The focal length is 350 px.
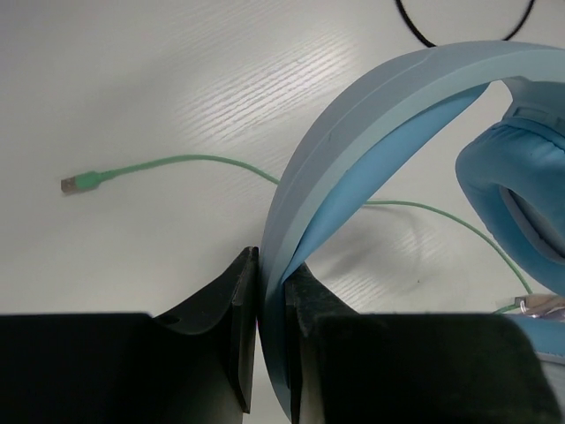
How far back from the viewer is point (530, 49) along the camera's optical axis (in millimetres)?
102

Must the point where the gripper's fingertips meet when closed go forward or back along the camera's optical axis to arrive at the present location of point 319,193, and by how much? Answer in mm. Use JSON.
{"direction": "back", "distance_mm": 45}

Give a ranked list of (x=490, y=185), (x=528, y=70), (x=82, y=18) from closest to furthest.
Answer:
(x=528, y=70) < (x=490, y=185) < (x=82, y=18)

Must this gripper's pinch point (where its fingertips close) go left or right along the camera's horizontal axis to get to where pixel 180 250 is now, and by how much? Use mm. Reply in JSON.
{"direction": "left", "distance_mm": 89}

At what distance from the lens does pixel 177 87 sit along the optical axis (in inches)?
12.07

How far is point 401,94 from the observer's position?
0.337 ft

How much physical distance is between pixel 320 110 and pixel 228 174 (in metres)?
0.109

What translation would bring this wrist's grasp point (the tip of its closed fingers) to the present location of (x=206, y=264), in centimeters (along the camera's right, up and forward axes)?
(-6.7, -2.7, 16.8)

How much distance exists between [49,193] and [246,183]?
0.167 metres

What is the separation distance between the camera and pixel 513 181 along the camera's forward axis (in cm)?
14.9

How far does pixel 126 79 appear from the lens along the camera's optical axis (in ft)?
0.977

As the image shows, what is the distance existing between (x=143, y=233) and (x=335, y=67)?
9.37 inches

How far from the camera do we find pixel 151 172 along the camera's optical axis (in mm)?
305

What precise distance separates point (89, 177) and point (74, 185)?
14 millimetres

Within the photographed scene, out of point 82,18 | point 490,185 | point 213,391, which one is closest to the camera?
point 213,391

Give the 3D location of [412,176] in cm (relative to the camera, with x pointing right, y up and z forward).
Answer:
(13.2, 4.2, 35.5)

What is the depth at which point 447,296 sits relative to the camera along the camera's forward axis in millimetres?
369

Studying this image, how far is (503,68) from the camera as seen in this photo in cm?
10.2

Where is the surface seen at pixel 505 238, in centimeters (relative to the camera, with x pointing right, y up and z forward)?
(11.4, -1.1, 17.7)

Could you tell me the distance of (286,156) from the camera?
0.328 metres

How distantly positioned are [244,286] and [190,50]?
0.276 metres

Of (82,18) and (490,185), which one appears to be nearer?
(490,185)

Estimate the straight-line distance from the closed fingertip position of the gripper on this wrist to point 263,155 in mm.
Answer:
190

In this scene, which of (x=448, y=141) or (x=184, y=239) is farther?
(x=448, y=141)

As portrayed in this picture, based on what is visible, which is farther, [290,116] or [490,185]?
[290,116]

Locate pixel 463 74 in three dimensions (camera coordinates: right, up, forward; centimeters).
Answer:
(5.3, 4.2, 10.1)

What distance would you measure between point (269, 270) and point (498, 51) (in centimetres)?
9.8
